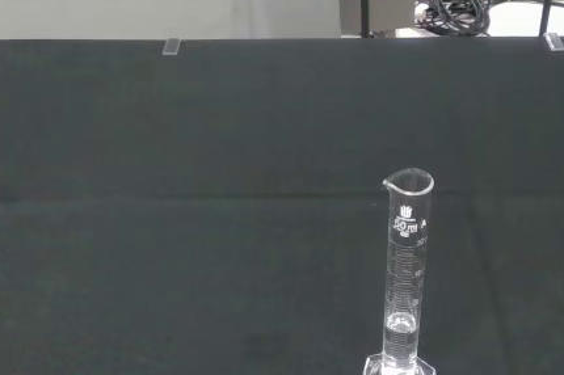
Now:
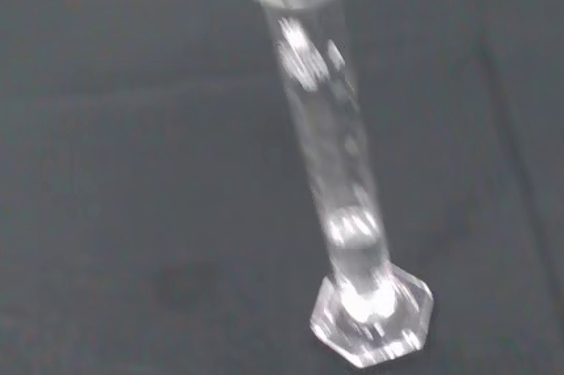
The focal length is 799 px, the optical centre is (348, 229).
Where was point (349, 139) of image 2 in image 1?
[418, 271]
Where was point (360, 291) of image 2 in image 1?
[398, 364]
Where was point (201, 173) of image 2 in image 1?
[272, 268]
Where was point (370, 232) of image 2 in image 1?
[411, 328]
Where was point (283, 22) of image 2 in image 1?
[402, 205]
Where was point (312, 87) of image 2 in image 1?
[406, 237]
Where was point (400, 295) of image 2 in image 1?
[416, 370]
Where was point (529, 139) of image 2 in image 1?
[502, 276]
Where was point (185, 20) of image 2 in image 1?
[253, 150]
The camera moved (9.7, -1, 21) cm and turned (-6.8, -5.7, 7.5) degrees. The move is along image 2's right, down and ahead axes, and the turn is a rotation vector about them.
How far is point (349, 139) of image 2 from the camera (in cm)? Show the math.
Match in image 1: (418, 271)
Lens distortion: small
Without the rotation = (418, 271) rotated by (6.8, 5.7, -7.5) degrees = (498, 161)
Parallax in x = 498 - 349 = 149 px
Pixels from centre = 498 - 348 = 150 px
Depth = (focal length · move right - pixels from centre · move ahead) / parallax = (799 · 9.7 - 150 · 21) / 149 = (7750.3 - 3150) / 149 = 4600.3 / 149 = 30.9 cm
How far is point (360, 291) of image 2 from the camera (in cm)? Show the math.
Match in image 1: (398, 364)
Lens distortion: small
Without the rotation = (398, 364) rotated by (6.8, 5.7, -7.5) degrees = (488, 256)
Parallax in x = 488 - 360 = 128 px
Pixels from centre = 488 - 348 = 140 px
Depth = (focal length · move right - pixels from centre · move ahead) / parallax = (799 · 9.7 - 140 · 21) / 128 = (7750.3 - 2940) / 128 = 4810.3 / 128 = 37.6 cm
